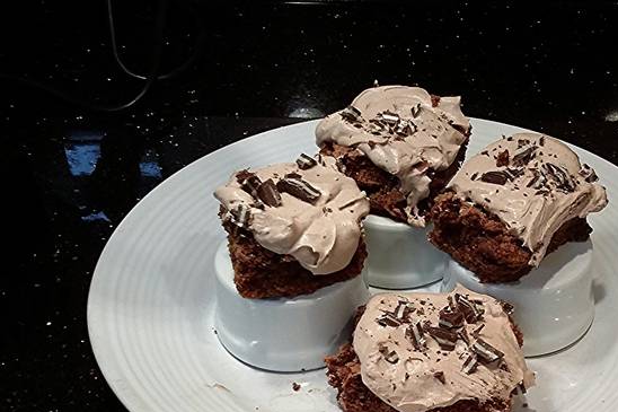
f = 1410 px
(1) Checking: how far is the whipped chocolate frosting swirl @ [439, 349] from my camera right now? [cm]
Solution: 61.5 cm
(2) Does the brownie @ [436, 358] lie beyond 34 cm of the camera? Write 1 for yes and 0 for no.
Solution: 1
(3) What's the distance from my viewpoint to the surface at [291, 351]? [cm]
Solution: 66.7 cm
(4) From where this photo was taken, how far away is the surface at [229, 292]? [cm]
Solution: 66.0 cm
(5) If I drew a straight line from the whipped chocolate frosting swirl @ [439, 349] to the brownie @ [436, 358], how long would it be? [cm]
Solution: 0.6 cm
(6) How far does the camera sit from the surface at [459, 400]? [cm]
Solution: 60.5 cm
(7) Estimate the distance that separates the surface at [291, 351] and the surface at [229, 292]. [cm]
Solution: 4.0 cm
